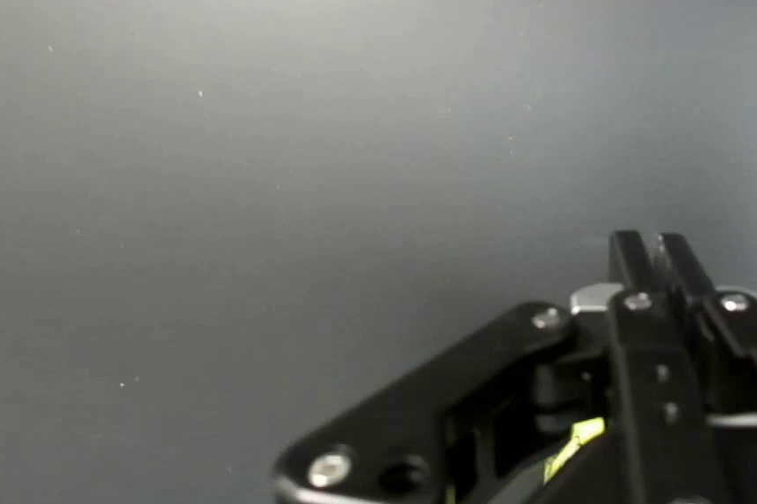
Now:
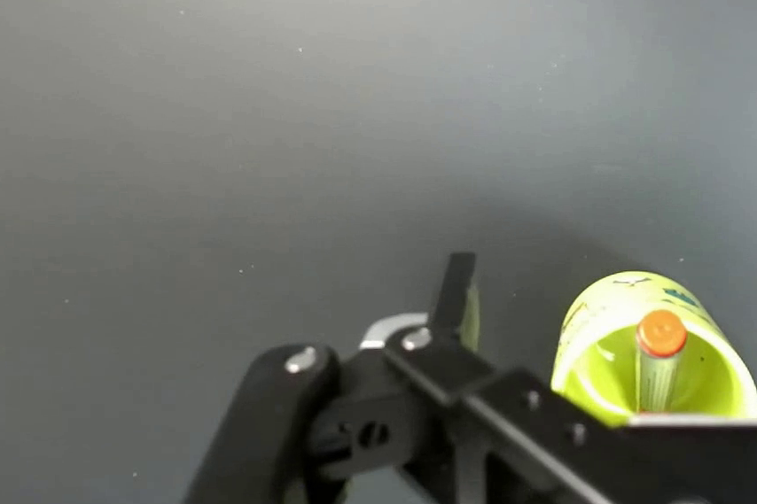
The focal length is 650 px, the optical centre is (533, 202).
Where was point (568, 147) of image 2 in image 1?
[549, 214]
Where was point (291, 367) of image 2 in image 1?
on the gripper
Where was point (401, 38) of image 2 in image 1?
[330, 77]
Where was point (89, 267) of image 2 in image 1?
out of view
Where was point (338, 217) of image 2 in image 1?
[249, 311]
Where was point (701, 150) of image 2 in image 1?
[724, 215]
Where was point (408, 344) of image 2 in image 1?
on the gripper
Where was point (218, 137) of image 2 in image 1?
[94, 209]
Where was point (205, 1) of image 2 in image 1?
[80, 35]
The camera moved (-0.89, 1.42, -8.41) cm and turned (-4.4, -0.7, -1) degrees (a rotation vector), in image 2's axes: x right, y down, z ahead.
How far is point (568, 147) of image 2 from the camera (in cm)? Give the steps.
Same point in image 1: (549, 214)
Lens distortion: small
Without the rotation = (549, 214) rotated by (4.4, 0.7, 1) degrees = (557, 164)
Parallax in y = 164 − 147 = 17 px
Pixels from centre = 164 − 202 = -38 px
Depth = (focal length × move down − pixels from centre × move ahead) / parallax = (650 × 1.42 − (-38) × (-8.41)) / 17 = (923 − 319.58) / 17 = 603.42 / 17 = 35.5 cm
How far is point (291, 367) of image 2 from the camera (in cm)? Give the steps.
Same point in image 1: it moves with the camera, so can't triangulate
Depth by eye ≈ 10.4 cm
